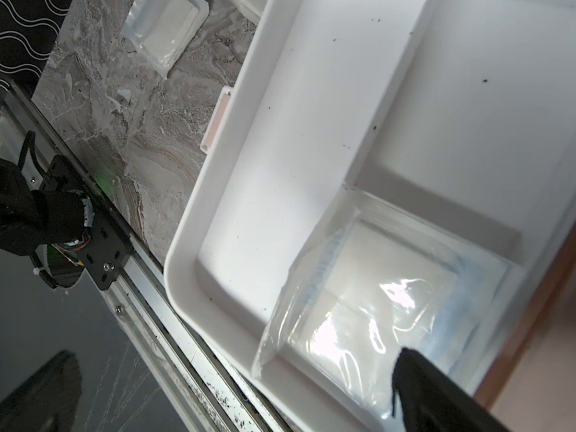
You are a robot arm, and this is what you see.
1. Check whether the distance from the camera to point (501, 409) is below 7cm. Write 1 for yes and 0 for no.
0
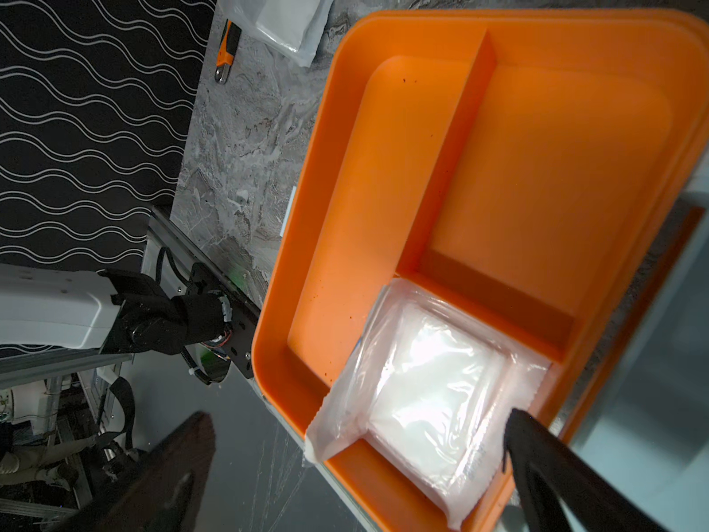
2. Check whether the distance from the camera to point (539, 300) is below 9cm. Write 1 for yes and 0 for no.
0
